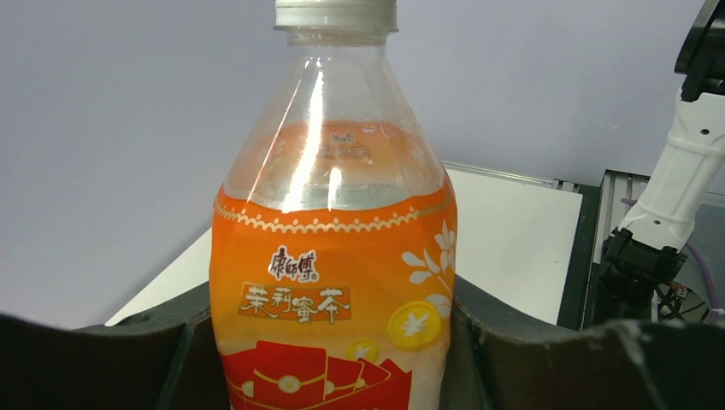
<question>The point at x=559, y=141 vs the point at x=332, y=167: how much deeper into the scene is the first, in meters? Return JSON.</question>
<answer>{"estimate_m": 0.689}</answer>
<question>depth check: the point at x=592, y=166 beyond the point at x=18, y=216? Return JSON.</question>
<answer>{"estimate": true}</answer>
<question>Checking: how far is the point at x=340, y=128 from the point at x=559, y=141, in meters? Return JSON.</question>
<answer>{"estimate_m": 0.814}</answer>
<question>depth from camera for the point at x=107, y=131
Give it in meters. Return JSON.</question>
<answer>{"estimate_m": 0.602}</answer>
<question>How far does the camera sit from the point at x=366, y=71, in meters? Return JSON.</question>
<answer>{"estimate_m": 0.086}</answer>
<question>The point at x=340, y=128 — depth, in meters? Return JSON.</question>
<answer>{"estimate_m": 0.082}</answer>
